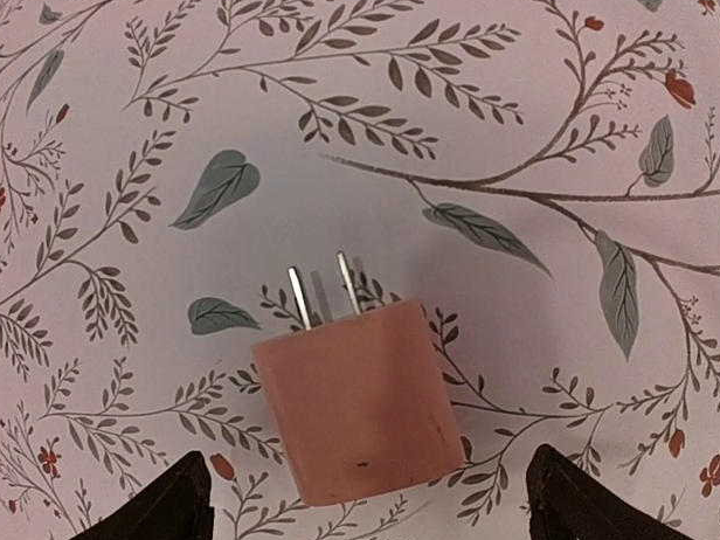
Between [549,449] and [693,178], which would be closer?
[549,449]

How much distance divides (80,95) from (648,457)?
0.25 metres

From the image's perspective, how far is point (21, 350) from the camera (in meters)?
0.12

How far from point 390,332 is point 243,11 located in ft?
0.41

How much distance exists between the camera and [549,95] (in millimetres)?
112

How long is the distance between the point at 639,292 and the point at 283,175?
0.12m

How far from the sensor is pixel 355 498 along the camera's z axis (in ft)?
0.27

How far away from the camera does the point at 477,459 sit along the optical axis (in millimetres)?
106

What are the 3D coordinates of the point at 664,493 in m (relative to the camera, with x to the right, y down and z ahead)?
(0.110, 0.081, 0.099)

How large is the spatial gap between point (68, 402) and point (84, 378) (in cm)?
1.5

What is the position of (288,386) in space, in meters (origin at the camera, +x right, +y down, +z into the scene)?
(-0.016, 0.025, 0.084)

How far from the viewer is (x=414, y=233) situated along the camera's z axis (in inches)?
4.39

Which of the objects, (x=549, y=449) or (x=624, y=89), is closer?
(x=549, y=449)

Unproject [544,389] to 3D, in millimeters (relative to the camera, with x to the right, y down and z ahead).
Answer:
(54, 35, 106)

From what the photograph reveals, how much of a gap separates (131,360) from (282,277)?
60mm

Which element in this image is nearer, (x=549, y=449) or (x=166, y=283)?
(x=549, y=449)

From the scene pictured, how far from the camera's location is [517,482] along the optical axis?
0.10 metres

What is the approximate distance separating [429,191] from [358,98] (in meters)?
0.04

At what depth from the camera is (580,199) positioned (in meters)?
0.11

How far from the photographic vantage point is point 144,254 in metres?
0.12

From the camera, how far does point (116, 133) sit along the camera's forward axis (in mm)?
121
